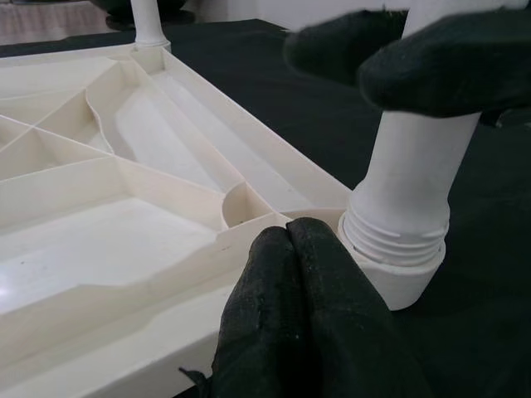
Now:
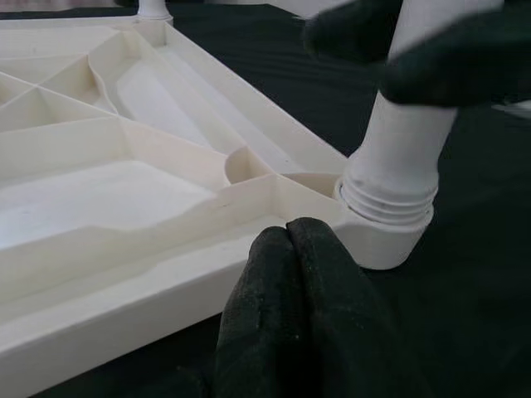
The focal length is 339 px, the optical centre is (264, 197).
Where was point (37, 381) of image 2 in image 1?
out of view
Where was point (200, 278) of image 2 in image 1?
[202, 332]
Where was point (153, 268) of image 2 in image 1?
[154, 319]
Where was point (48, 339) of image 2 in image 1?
out of view
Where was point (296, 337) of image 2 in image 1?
on the gripper
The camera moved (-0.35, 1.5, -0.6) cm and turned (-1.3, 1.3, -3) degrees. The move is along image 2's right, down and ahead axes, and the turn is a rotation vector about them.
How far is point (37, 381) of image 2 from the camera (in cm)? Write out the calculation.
In image 1: out of view, so can't triangulate
Estimated depth ≈ 12.2 cm
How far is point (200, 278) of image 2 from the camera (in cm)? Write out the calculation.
In image 1: (202, 332)
Lens distortion: small
Corrected for the turn = (202, 332) rotated by (1.3, -1.3, 3) degrees = (188, 320)
Parallax in y = 320 − 278 = 42 px
Pixels from centre = 320 − 197 = 123 px
Depth = (focal length × move down − pixels from centre × move ahead) / parallax = (339 × 1.5 − 123 × (-0.6)) / 42 = (508.5 − (-73.8)) / 42 = 582.3 / 42 = 13.9 cm
